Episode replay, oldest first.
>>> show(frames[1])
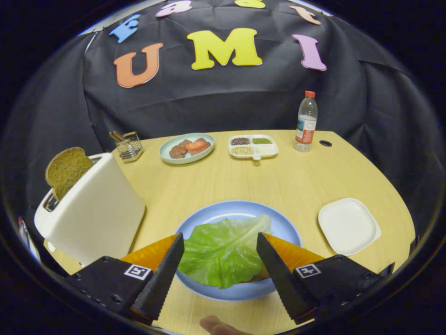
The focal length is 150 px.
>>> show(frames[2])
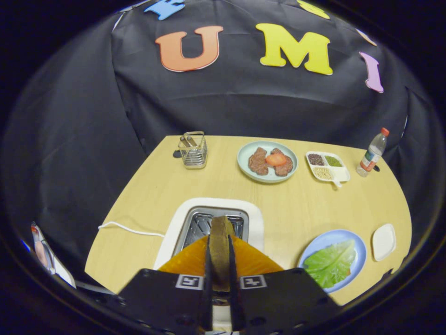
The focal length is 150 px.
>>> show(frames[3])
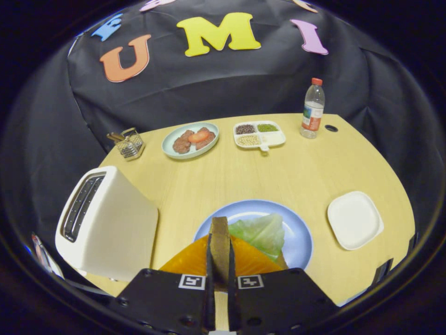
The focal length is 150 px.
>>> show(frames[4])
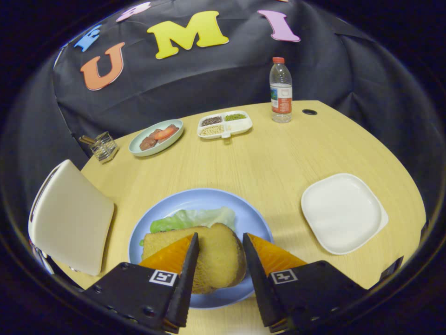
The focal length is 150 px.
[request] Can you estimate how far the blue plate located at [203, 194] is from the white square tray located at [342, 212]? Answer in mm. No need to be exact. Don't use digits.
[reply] two hundred twenty millimetres
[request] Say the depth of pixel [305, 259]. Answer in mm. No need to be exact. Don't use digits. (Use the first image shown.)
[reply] seventy-five millimetres
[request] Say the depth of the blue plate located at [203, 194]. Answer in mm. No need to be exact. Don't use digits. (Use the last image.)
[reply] two hundred twenty-one millimetres
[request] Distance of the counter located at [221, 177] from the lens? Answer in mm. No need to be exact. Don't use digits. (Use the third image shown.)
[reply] three hundred sixty-five millimetres
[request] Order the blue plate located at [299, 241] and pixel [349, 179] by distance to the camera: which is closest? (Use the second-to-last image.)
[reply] the blue plate located at [299, 241]
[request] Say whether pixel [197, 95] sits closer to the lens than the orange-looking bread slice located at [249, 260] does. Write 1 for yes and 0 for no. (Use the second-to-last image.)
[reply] 0
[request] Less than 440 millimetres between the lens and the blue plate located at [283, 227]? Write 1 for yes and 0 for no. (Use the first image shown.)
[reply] 1
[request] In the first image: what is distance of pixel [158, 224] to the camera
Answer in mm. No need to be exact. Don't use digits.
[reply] two hundred sixty-one millimetres
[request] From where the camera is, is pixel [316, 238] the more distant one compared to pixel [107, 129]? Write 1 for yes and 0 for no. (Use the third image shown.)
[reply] 0
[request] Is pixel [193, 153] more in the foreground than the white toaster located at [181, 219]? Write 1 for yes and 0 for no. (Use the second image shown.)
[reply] 0
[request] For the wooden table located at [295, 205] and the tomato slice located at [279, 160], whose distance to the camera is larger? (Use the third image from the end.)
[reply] the tomato slice
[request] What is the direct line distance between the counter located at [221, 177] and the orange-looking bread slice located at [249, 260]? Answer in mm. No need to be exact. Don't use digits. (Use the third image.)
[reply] two hundred eighty-five millimetres
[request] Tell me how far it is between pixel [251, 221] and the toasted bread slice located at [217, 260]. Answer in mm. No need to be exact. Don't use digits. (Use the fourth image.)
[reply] eighty-three millimetres
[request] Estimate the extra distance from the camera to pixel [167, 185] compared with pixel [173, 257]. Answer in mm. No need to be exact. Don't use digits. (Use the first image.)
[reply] two hundred seventy-six millimetres
